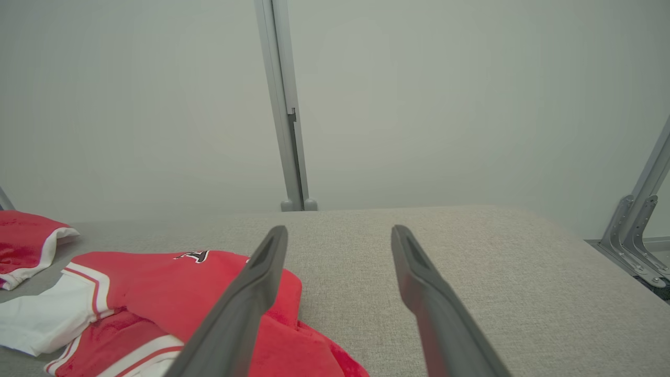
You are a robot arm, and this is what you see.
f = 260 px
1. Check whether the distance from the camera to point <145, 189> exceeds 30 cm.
yes
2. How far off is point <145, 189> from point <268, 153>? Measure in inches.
16.2 in
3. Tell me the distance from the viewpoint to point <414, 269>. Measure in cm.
8.3 cm
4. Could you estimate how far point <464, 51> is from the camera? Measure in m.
0.586 m
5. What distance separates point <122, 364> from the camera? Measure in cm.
20.0 cm
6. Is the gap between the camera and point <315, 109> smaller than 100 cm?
yes
